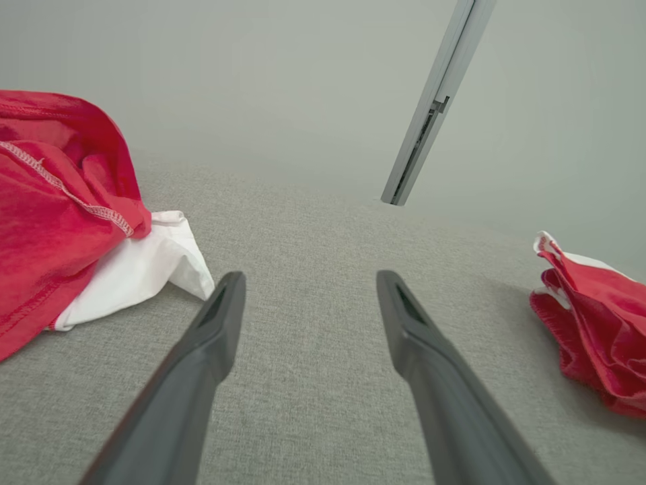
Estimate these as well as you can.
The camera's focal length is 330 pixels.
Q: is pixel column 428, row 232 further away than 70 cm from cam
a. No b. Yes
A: a
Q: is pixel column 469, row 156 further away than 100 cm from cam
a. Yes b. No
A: b
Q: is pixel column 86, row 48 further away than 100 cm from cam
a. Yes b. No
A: b
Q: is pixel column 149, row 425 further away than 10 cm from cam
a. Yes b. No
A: b
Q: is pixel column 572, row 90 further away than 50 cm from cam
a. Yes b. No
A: a
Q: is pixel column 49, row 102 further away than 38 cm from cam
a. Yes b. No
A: b
